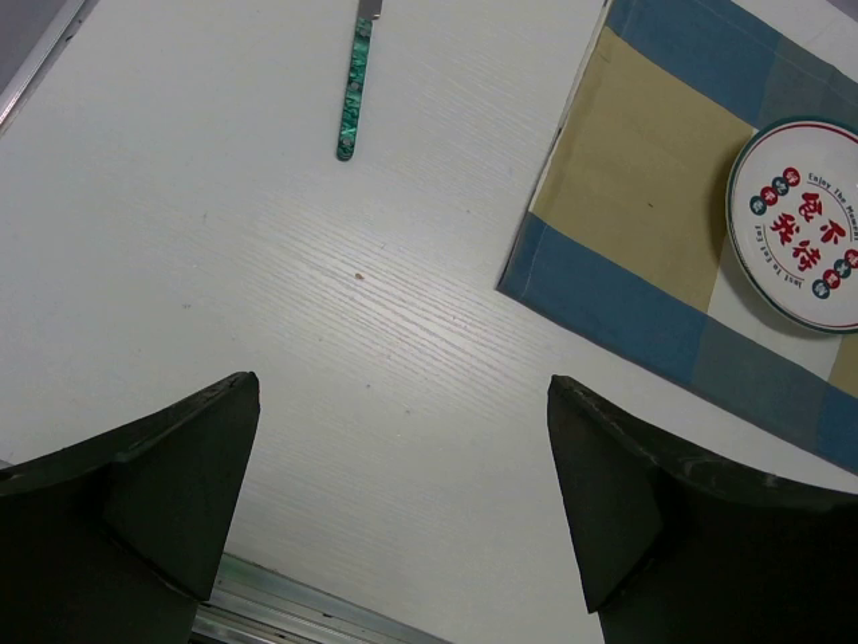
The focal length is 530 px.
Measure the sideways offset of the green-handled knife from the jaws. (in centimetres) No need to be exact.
left by 5
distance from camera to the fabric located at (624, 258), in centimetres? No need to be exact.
44
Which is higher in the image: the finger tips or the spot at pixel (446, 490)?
the finger tips
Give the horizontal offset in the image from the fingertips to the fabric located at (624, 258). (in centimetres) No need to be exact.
right by 17
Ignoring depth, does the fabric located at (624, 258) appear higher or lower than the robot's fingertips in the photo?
higher
